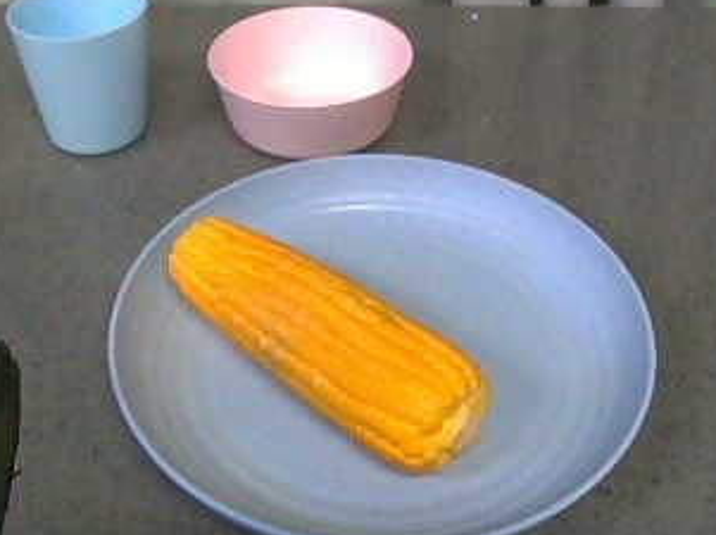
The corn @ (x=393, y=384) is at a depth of 14 in.
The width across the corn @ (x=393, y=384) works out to 2 in.
